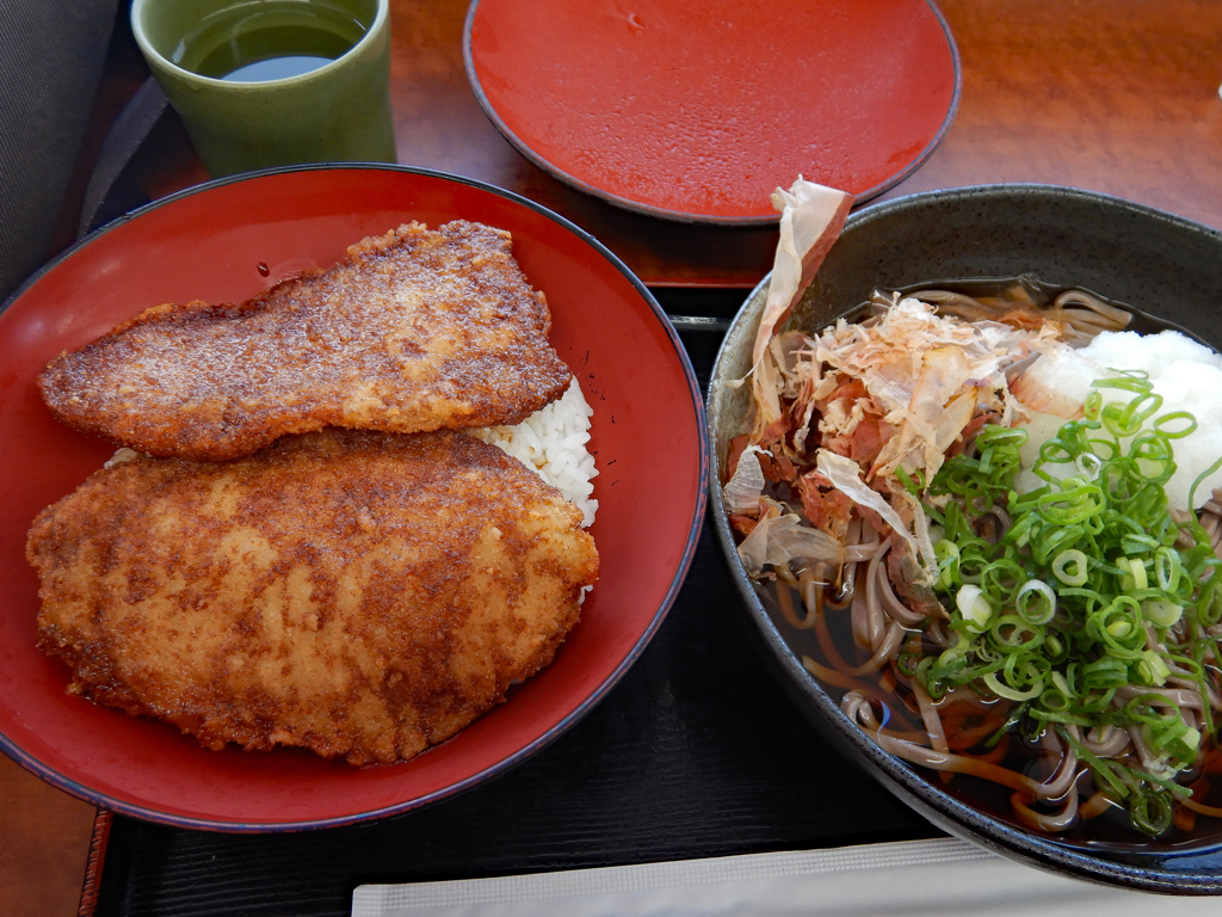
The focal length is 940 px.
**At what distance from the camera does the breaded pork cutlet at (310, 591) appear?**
approximately 23.7 cm

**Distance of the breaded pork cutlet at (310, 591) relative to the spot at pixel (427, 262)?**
approximately 10.5 cm

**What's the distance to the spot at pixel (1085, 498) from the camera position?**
approximately 25.5 cm

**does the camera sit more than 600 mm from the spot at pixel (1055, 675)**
nope

